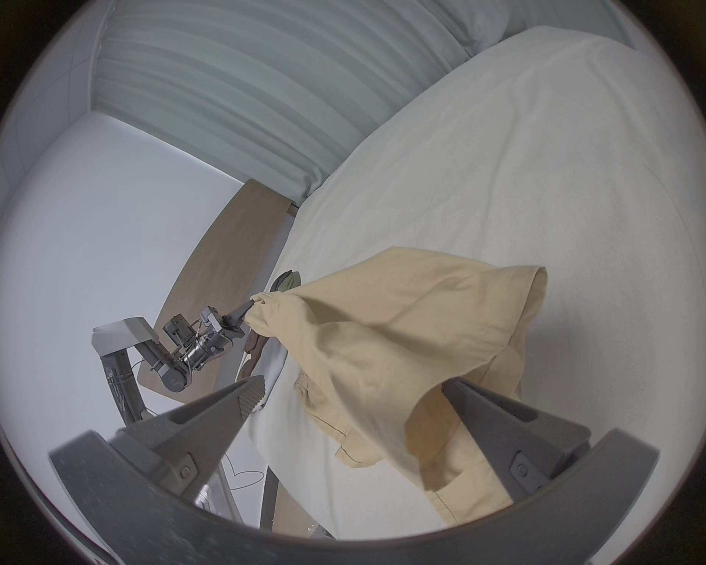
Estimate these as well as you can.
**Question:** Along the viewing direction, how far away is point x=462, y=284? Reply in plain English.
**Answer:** Its depth is about 16.2 cm.

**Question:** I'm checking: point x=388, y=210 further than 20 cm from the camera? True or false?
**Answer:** true

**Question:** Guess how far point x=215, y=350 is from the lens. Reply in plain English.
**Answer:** I'd estimate 37.5 cm.

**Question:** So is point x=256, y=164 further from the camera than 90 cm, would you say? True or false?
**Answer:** true

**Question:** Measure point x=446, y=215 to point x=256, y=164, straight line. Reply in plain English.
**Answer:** Looks like 141.6 cm.

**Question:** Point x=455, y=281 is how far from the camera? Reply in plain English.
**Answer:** It's roughly 17.1 cm from the lens.

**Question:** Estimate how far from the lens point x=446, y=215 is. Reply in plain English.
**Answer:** Approximately 24.8 cm.

